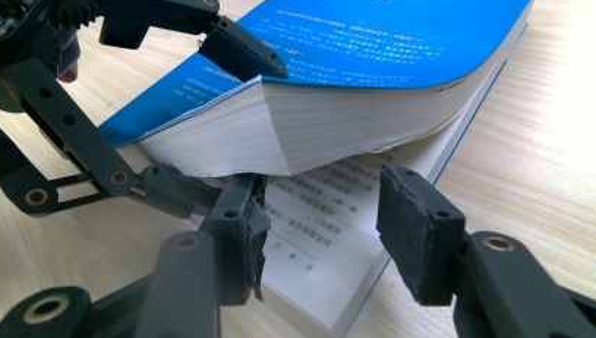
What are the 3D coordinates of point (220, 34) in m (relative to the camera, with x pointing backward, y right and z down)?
(-0.144, -0.035, -0.061)

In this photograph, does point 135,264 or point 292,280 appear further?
point 135,264

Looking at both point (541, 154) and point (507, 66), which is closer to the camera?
point (541, 154)

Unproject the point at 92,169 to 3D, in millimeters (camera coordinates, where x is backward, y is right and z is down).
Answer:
(-105, -69, 0)

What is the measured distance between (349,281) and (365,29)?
0.155 metres

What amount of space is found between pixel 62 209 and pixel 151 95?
0.344ft

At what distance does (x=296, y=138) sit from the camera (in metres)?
0.085

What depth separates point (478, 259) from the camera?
63 millimetres

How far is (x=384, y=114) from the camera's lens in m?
0.102

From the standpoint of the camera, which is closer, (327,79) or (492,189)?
(492,189)

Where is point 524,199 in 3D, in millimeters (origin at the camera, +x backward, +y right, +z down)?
(-148, 105, 14)

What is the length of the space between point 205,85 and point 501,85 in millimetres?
177

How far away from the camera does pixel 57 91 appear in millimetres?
102

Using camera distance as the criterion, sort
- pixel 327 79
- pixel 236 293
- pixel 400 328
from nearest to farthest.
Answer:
pixel 236 293 < pixel 400 328 < pixel 327 79

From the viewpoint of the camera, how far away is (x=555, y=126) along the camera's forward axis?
0.168m

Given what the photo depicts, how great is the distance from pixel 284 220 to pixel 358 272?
0.117ft

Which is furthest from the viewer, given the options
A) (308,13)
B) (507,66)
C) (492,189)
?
(308,13)

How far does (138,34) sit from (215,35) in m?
0.035

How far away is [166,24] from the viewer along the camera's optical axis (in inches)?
5.37

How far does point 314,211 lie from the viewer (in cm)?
13.3

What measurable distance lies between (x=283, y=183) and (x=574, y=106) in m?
0.165

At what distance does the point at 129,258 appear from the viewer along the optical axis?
6.39 inches

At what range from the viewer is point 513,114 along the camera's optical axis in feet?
0.583
